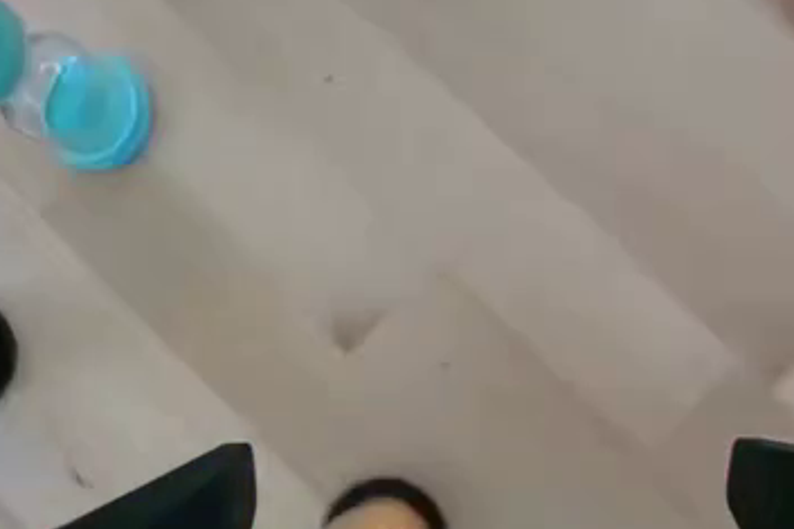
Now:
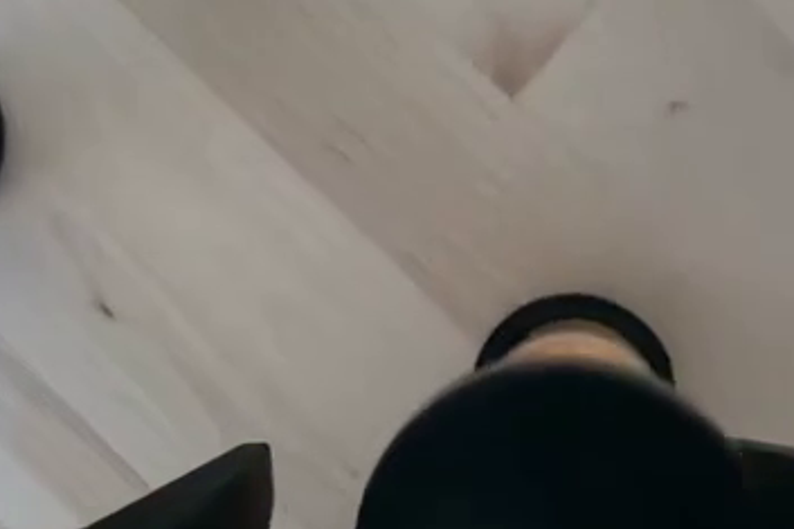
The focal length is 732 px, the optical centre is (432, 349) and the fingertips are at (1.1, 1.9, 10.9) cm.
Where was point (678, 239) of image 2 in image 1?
[451, 446]
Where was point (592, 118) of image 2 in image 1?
[397, 370]
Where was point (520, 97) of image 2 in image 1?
[351, 354]
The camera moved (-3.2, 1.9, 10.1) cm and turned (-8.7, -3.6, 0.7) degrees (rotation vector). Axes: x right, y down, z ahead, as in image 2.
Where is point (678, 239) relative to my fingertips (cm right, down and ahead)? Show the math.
In image 1: (451, 446)
Lens distortion: small
Corrected for the turn = (451, 446) rotated by (8.7, 3.6, -0.7) degrees = (497, 334)
Disparity in x = 497 - 678 = -181 px
Pixels from centre = 497 - 432 = 65 px
Depth = (focal length · move right - pixels from centre · move ahead) / disparity = (732 · (-3.2) - 65 · 10.1) / (-181) = (-2342.4 - 656.5) / (-181) = -2998.9 / (-181) = 16.6 cm
Right of the camera = (x - centre x) · depth / focal length = (678 - 432) · 16.6 / 732 = 5.6 cm
Down from the camera = (y - centre y) · depth / focal length = (239 - 349) · 16.6 / 732 = -2.5 cm
From the fingertips = (right, down, depth) - fingertips = (5.6, -2.5, 16.6) - (1.1, 1.9, 10.9) = (4.5, -4.4, 5.7) cm
Between the fingers? no
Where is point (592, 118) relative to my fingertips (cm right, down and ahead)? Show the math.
In image 1: (397, 370)
Lens distortion: small
Corrected for the turn = (397, 370) rotated by (8.7, 3.6, -0.7) degrees = (443, 259)
Disparity in x = 443 - 592 = -149 px
Pixels from centre = 443 - 432 = 11 px
Depth = (focal length · move right - pixels from centre · move ahead) / disparity = (732 · (-3.2) - 11 · 10.1) / (-149) = (-2342.4 - 111.1) / (-149) = -2453.5 / (-149) = 16.5 cm
Right of the camera = (x - centre x) · depth / focal length = (592 - 432) · 16.5 / 732 = 3.6 cm
Down from the camera = (y - centre y) · depth / focal length = (118 - 349) · 16.5 / 732 = -5.2 cm
From the fingertips = (right, down, depth) - fingertips = (3.6, -5.2, 16.5) - (1.1, 1.9, 10.9) = (2.5, -7.1, 5.6) cm
Between the fingers? no
